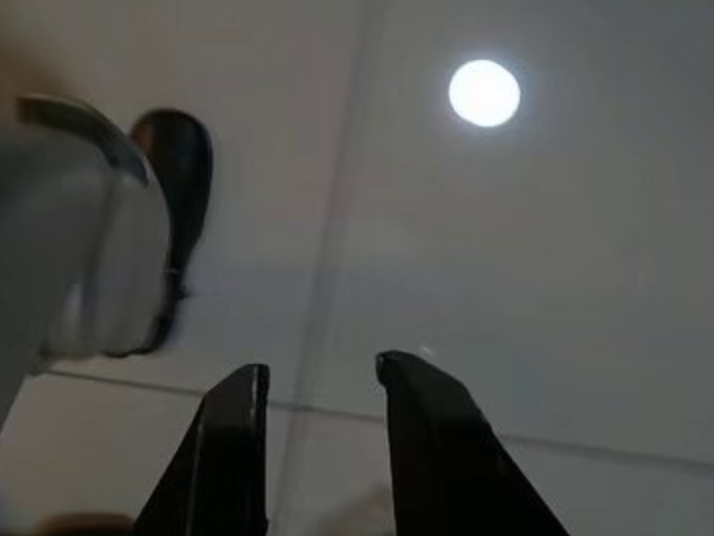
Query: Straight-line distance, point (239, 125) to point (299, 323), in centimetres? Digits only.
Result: 16.7
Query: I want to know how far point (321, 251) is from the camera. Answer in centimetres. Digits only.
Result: 64.7
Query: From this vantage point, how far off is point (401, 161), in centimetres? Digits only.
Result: 63.1
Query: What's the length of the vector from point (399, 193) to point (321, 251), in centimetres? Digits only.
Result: 7.6
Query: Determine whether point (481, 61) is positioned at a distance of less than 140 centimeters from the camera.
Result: Yes
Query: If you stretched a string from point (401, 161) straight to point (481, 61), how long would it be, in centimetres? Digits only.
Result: 9.4
